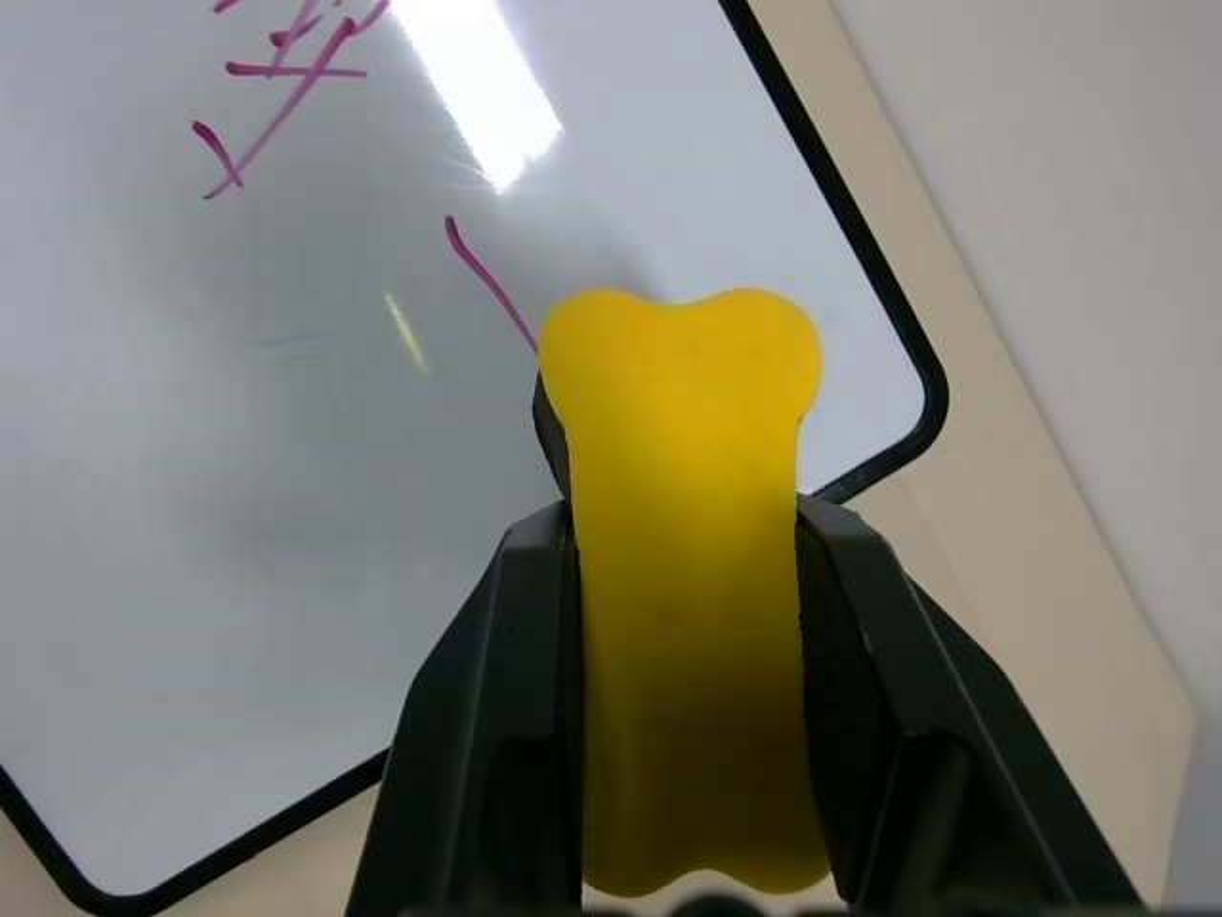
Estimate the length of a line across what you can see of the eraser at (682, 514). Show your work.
Real size ≈ 6.1 cm
Edges: (680, 305), (688, 872)
Size in the image = √((688 − 680)² + (872 − 305)²) = 567 px
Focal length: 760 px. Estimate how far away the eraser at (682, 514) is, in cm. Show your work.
Distance = focal length × real size ÷ size in the image = 760 × 6.1 ÷ 567 = 8.2 cm
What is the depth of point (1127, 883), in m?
0.055
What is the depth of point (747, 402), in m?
0.084
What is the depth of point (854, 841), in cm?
6.6
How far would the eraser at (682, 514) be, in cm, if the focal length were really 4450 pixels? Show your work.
Distance = focal length × real size ÷ size in the image = 4450 × 6.1 ÷ 567 = 47.9 cm
